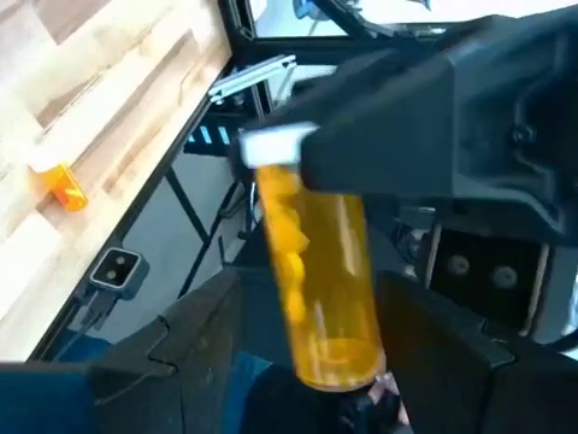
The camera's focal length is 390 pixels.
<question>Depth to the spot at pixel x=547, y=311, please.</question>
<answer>12cm.</answer>
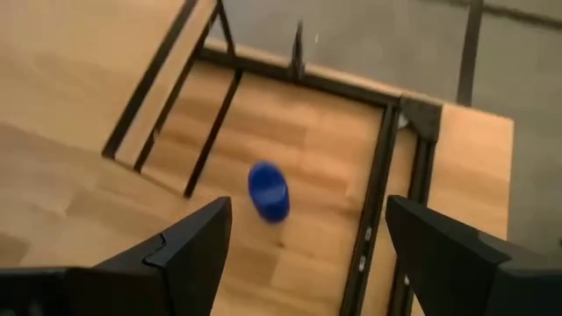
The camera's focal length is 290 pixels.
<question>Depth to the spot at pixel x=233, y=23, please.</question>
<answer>154cm.</answer>
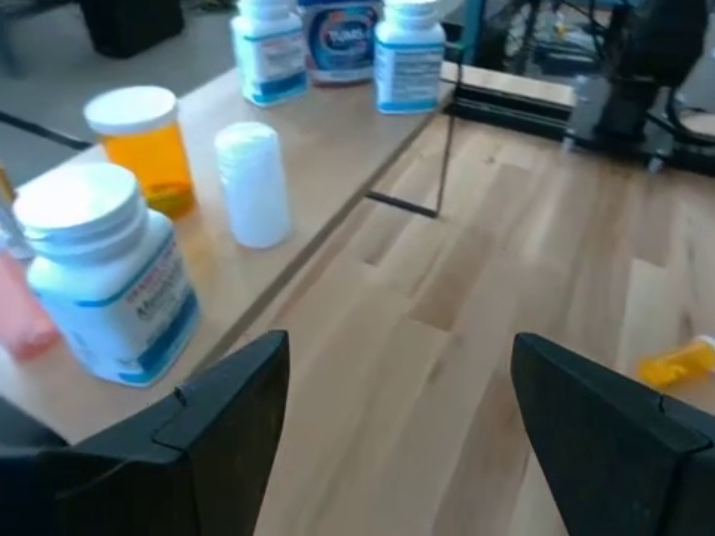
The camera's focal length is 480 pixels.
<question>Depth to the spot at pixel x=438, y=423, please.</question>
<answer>35cm.</answer>
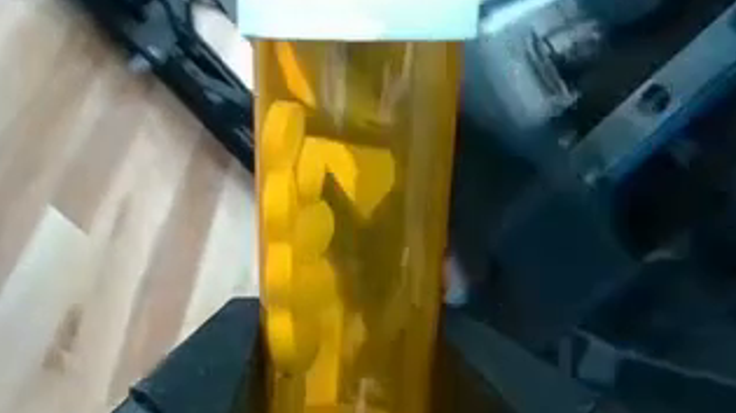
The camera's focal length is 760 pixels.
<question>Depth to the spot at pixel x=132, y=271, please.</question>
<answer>52cm.</answer>
